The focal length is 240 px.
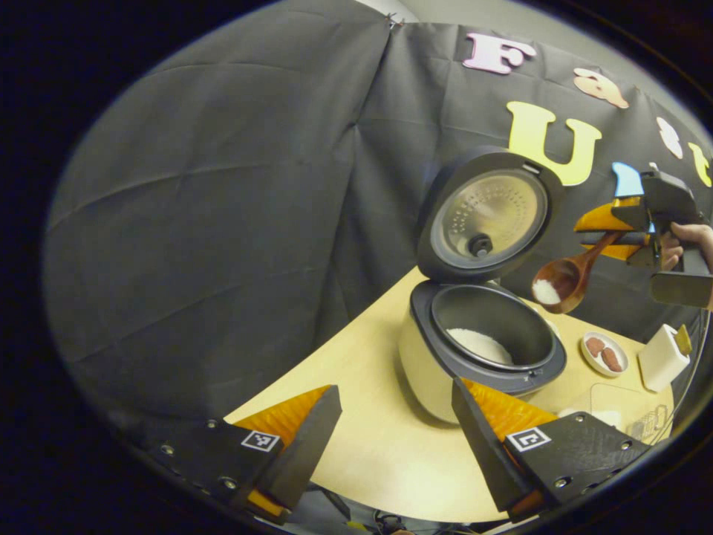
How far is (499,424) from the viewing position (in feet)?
0.223

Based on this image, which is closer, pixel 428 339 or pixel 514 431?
pixel 514 431

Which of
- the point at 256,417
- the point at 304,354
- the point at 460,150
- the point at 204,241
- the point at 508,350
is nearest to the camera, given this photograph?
the point at 256,417

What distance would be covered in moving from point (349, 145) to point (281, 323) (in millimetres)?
804

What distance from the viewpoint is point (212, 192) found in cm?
52.6

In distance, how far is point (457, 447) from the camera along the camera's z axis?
0.758 ft

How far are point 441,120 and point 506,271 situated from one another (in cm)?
67.4

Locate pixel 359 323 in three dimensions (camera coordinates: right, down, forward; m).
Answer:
(0.003, 0.141, 0.514)

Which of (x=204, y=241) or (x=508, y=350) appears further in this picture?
(x=204, y=241)

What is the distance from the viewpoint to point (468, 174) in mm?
259

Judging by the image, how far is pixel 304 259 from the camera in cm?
85.0

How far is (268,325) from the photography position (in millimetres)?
816

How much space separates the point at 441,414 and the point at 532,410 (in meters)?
0.239

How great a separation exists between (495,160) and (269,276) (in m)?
0.728

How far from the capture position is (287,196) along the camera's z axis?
70.5 cm

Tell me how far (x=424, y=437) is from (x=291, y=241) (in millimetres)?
724

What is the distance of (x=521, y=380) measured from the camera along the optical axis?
20.9cm

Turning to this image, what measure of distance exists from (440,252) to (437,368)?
21.2cm

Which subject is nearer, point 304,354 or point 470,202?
point 470,202

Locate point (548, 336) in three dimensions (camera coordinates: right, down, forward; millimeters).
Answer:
(308, 128, 277)

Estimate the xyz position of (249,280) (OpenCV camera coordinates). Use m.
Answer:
(-0.349, 0.043, 0.711)

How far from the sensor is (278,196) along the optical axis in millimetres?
683

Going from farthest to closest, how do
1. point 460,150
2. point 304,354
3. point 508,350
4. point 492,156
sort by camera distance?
point 304,354 > point 460,150 > point 508,350 > point 492,156
